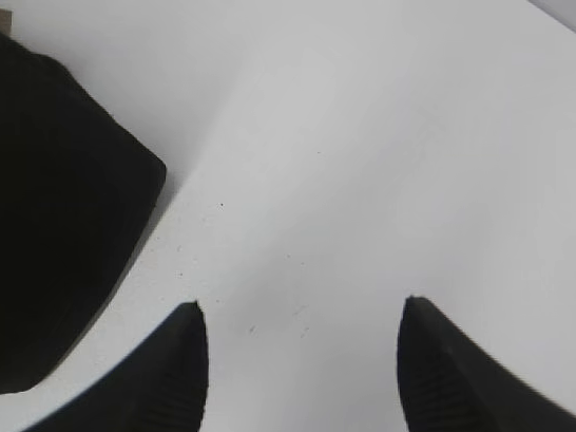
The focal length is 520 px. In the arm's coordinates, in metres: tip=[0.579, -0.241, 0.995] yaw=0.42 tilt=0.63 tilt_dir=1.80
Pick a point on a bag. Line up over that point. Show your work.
Bag: at (46, 200)
Where the gripper would land: (253, 337)
Offset right in the image ≈ -0.088 m
Offset up in the image ≈ 0.053 m
Image right, in the arm's axes = (cos(yaw), sin(yaw)) = (cos(0.42), sin(0.42)) = (0.913, 0.408)
Image up, in the arm's axes = (-sin(yaw), cos(yaw)) = (-0.408, 0.913)
Move = offset right × image right + offset up × image up = -0.088 × (0.913, 0.408) + 0.053 × (-0.408, 0.913) = (-0.102, 0.012) m
New position = tip + move = (0.579, -0.241) + (-0.102, 0.012) = (0.477, -0.229) m
Distance to move = √((-0.102)² + 0.012²) = 0.103 m
Already lined up (within 0.02 m)? 0.103 ≥ 0.02, so no
